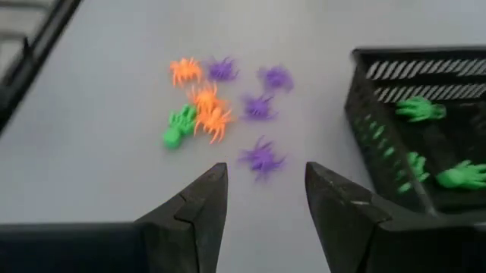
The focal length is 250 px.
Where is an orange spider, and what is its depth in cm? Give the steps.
Pixel: (186, 69)
Opposite edges: (173, 74), (200, 68)
Size in the image = √((200 - 173)² + (74 - 68)²) = 28 px
Physical size ≈ 2.3 cm
Distance from the camera = focal length × physical size / size in the image = 250 × 2.3 / 28 = 20.5 cm
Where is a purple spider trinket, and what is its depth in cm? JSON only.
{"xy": [257, 105], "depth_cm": 19.8}
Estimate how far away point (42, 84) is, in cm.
19.5
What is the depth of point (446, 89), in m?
0.19
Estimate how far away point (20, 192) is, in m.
0.15
